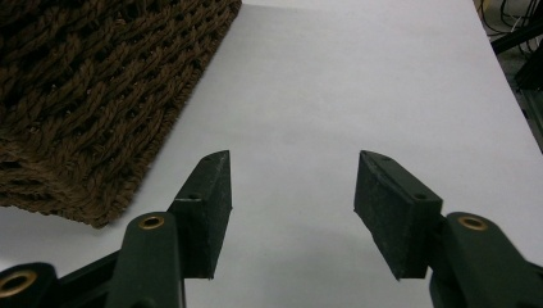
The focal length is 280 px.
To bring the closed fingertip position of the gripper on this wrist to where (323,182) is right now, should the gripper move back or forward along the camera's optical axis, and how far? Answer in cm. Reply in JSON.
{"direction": "forward", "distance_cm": 4.8}

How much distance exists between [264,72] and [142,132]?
0.112 metres

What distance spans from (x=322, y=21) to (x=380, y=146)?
0.548 ft

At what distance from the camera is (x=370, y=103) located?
20.0cm

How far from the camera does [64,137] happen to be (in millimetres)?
112

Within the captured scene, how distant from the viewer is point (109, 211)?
14.1cm

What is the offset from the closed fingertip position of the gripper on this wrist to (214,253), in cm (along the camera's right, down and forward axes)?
(-2.5, 2.1, -3.5)

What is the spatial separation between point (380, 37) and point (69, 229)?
277 mm

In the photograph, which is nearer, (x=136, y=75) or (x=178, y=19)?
(x=136, y=75)

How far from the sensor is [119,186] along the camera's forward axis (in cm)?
14.7

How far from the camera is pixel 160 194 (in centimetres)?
16.0

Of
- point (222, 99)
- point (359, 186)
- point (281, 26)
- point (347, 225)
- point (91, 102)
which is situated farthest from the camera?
point (281, 26)

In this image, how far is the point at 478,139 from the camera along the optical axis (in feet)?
0.575

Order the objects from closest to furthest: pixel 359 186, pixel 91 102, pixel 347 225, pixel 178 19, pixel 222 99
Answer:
pixel 359 186 → pixel 91 102 → pixel 347 225 → pixel 178 19 → pixel 222 99

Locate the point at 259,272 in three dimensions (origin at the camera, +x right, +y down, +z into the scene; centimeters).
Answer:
(-0.6, 5.6, 13.1)

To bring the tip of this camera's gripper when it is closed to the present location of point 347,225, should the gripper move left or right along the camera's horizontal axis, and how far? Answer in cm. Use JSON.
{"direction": "right", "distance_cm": 3.1}

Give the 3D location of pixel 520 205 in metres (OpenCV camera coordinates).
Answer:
(0.132, 0.028, 0.146)

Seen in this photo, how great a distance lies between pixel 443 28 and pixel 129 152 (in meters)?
0.287

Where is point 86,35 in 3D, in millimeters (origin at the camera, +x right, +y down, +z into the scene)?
(-76, -48, 113)

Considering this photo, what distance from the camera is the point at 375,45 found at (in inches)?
9.74

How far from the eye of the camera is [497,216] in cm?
14.3

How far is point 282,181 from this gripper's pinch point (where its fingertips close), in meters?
0.051

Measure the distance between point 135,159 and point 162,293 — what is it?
125mm

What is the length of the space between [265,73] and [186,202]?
0.177 m

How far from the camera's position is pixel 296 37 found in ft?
0.855

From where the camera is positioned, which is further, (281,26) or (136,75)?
(281,26)

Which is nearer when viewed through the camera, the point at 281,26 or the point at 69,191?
the point at 69,191
